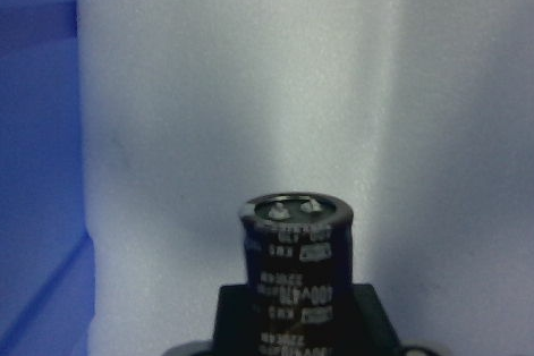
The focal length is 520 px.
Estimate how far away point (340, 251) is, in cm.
12.9
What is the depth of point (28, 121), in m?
0.16
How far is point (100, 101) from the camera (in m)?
0.20
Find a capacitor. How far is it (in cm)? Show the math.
Location: (297, 232)
Opposite edges: (251, 293), (350, 293)
Span in pixels = 350 − 251 = 99 px
Actual span ≈ 2.5 cm
Depth = focal length × actual span / span in pixels = 520 × 2.5 / 99 = 13.1 cm
